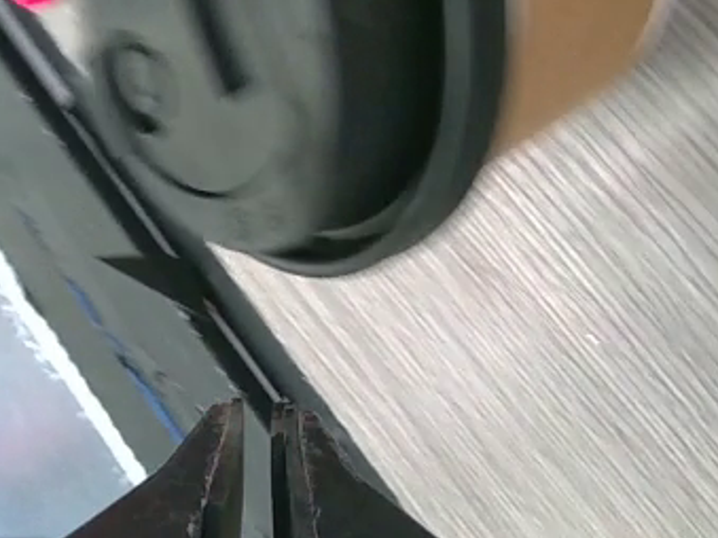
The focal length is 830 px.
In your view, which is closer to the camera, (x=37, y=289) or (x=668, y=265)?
(x=668, y=265)

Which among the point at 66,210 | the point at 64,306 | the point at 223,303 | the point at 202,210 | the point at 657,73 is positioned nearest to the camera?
the point at 202,210

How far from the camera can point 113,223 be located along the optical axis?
35.8cm

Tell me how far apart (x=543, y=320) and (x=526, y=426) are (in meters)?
0.036

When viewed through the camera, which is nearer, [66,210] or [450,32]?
[450,32]

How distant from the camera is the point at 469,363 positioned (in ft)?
0.837

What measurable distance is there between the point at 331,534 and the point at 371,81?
58 mm

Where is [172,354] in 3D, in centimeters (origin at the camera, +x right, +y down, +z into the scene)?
(-8.3, 3.8, 36.1)

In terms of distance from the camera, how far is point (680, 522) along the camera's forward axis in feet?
0.741

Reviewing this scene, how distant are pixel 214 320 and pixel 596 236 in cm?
18.3

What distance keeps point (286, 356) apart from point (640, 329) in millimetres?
153

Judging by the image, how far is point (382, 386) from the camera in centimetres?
28.3

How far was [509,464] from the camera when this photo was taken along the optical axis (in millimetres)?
258

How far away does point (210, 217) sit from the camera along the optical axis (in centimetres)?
13.6

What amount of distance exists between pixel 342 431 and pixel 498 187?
128 millimetres

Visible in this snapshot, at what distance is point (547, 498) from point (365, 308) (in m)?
0.082

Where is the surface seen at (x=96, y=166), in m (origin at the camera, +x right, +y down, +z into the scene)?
(-0.118, -0.046, 0.367)

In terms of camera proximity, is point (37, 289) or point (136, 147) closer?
point (136, 147)

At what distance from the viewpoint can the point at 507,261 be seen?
23.5cm

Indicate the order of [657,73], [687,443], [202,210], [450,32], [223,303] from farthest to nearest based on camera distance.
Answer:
[223,303], [687,443], [657,73], [202,210], [450,32]

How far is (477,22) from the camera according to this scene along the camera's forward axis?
0.108 m

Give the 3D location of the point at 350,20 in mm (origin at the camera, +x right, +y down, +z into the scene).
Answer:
(-1, -31, 106)

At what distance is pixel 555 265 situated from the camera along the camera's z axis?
22.6cm
